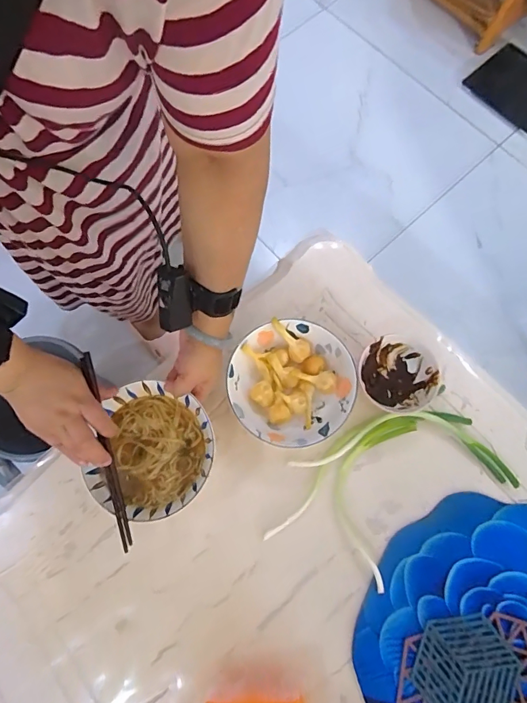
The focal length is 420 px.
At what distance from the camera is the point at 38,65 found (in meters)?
0.257

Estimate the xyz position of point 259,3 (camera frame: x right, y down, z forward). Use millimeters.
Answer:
(-2, -199, 240)

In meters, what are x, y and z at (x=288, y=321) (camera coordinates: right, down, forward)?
(0.036, -0.042, 0.600)

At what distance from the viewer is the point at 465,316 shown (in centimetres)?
125.2

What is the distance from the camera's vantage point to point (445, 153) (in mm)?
1342

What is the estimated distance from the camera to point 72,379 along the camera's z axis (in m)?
0.491

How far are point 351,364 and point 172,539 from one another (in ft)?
1.128

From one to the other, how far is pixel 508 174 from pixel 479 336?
53.7cm

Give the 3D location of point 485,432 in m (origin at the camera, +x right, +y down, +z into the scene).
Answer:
(0.326, 0.119, 0.615)

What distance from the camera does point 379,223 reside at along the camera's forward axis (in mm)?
1249

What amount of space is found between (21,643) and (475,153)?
5.343 feet

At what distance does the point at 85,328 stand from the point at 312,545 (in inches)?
36.24

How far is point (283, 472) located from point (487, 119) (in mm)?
1407

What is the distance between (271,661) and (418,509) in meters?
0.279

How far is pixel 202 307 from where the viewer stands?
47.4 centimetres

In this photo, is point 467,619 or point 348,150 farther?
point 348,150

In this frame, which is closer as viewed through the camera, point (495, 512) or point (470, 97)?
point (495, 512)

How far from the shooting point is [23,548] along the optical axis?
575 millimetres

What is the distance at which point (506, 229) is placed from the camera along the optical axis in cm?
127.7

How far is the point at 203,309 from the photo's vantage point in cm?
47.7
